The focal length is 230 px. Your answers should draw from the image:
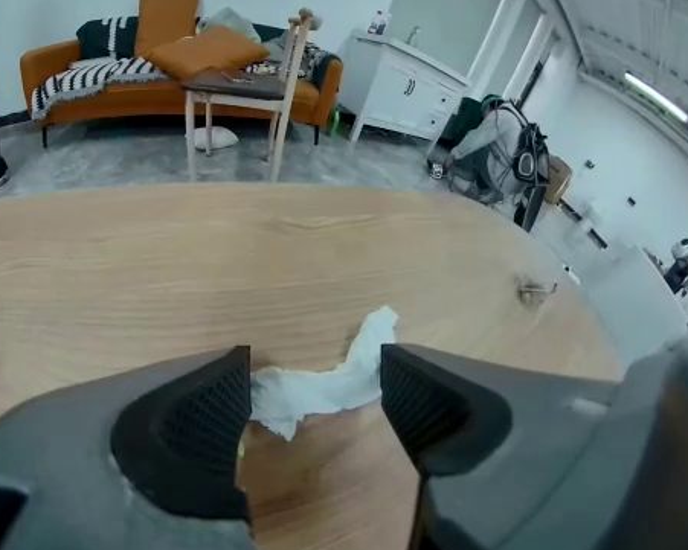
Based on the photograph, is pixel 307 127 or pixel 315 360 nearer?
pixel 315 360

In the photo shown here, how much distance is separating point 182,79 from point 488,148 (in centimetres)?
189.2

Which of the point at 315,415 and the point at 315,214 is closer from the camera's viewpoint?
the point at 315,415

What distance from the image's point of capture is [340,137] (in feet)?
5.127

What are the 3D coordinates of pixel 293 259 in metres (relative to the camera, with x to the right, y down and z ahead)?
(-0.035, -0.010, 0.160)

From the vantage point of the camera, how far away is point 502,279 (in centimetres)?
23.8

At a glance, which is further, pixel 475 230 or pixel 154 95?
pixel 154 95

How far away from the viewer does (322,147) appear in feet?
4.435

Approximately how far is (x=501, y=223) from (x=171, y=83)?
132.7cm

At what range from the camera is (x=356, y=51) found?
125.1 cm

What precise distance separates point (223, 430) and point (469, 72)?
11.637ft

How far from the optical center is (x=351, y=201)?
0.229 m

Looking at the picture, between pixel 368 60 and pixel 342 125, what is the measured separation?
0.628m

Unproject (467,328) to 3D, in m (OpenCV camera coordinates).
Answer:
(0.098, 0.044, 0.177)

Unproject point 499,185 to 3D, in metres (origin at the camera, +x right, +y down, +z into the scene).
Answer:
(1.150, -0.605, 1.449)

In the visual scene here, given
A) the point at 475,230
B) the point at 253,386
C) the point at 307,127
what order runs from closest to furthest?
1. the point at 253,386
2. the point at 475,230
3. the point at 307,127

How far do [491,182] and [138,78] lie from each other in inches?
87.93

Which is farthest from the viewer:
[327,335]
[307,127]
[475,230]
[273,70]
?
[307,127]

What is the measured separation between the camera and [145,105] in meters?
0.663

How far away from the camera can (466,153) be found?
145.2 cm

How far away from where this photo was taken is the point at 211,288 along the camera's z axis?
0.125 metres

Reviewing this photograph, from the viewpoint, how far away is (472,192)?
1.708 m

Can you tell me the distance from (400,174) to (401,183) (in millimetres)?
140
